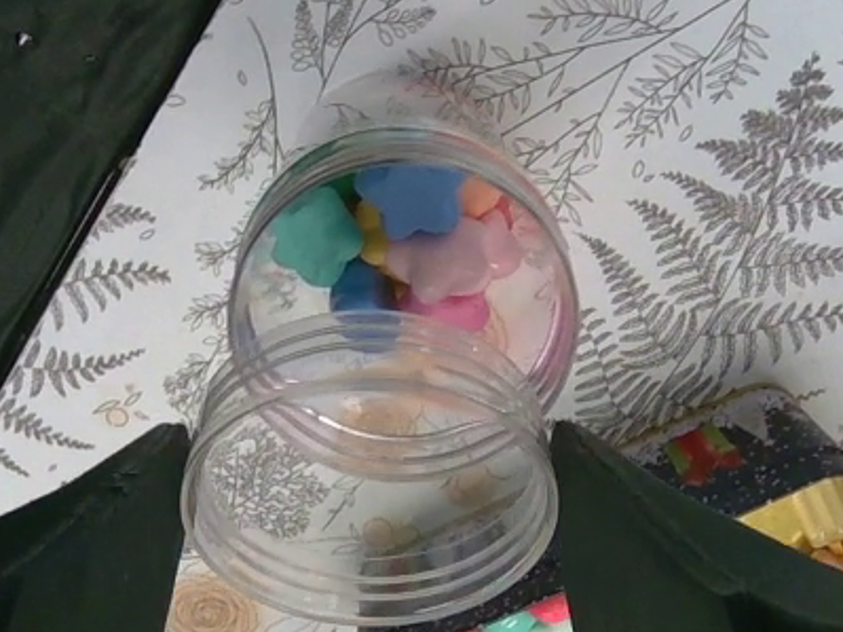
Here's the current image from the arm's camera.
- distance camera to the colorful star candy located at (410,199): 18 cm
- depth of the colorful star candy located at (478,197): 19 cm
